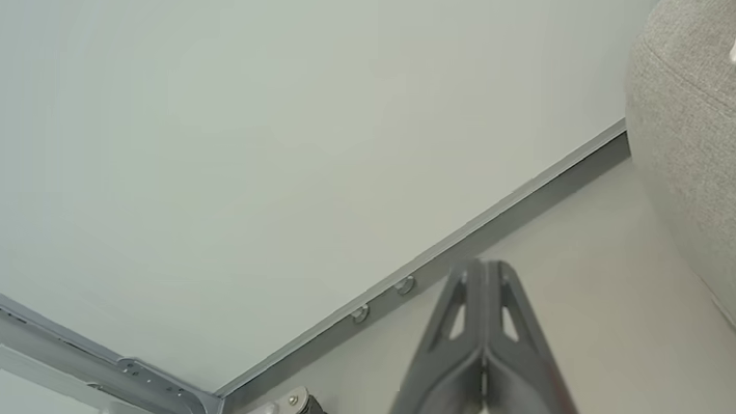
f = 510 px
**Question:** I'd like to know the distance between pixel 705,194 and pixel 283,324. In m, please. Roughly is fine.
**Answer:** 0.70 metres

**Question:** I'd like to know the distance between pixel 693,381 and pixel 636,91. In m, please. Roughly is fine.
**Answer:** 0.31 metres

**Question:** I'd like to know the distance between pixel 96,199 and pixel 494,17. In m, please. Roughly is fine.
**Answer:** 0.55 metres

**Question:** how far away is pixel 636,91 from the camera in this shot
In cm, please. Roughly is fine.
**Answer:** 33 centimetres

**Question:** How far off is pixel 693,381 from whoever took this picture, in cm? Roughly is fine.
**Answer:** 45 centimetres

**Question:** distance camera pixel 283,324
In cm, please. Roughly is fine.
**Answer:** 85 centimetres

